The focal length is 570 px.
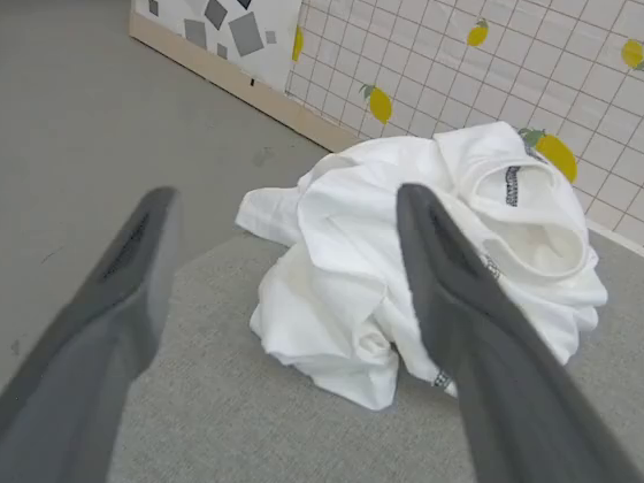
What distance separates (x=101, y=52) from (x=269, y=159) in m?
0.611

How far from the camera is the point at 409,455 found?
282mm

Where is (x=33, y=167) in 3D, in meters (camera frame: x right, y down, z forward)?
(-0.524, -0.133, 0.969)

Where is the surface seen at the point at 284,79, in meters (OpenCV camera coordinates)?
(-0.082, -0.361, 1.211)

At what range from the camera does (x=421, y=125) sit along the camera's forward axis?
107.7cm

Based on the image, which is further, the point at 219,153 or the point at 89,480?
the point at 219,153

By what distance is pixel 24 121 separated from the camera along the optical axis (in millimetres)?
1073

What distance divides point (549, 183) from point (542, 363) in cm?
30.9

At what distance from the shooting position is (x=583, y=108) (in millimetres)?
916

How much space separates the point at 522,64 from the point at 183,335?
2.690 feet

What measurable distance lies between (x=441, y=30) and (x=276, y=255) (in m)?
0.754

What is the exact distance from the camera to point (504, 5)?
909 millimetres

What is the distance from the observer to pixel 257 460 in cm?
26.5

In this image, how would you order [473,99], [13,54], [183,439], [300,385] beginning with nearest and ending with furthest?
[183,439], [300,385], [473,99], [13,54]

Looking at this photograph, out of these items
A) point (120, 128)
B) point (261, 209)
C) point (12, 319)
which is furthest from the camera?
point (120, 128)

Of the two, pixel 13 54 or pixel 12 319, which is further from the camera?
pixel 13 54

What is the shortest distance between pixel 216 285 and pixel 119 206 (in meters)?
0.670

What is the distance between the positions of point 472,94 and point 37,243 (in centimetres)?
77.6

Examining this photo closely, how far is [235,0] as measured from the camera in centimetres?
119.2

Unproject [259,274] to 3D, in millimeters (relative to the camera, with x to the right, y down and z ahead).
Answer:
(-41, 20, 367)

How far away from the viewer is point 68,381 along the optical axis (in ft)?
0.225

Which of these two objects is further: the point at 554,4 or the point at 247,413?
the point at 554,4

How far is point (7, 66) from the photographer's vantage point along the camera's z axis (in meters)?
1.220
